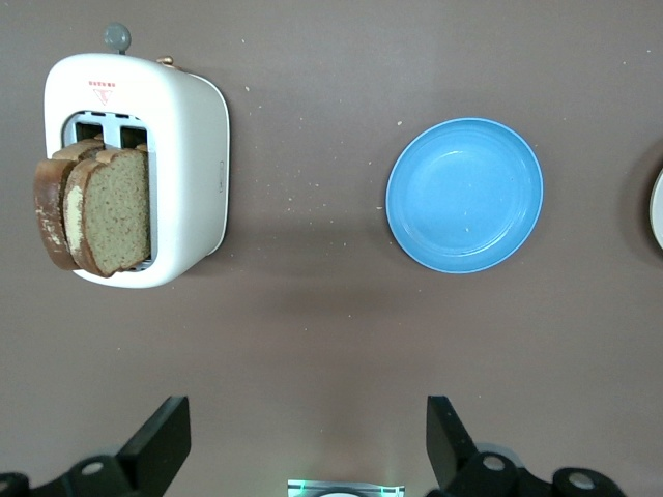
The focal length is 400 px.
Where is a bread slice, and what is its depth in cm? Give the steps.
Pixel: (107, 196)
Edges: (104, 150), (108, 276)
Apparent size = sqrt((108 - 104)**2 + (276 - 150)**2) = 126 px
Physical size ~ 10.9 cm
Depth = focal length * physical size / apparent size = 400 * 10.9 / 126 = 34.6 cm
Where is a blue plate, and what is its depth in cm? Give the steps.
Pixel: (466, 183)
Edges: (386, 195), (542, 195)
Apparent size = 542 - 386 = 156 px
Physical size ~ 19.7 cm
Depth = focal length * physical size / apparent size = 400 * 19.7 / 156 = 50.5 cm
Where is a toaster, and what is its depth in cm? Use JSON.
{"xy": [135, 100], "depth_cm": 35.4}
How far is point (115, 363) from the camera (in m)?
0.615
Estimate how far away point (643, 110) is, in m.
0.492
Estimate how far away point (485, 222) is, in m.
0.531
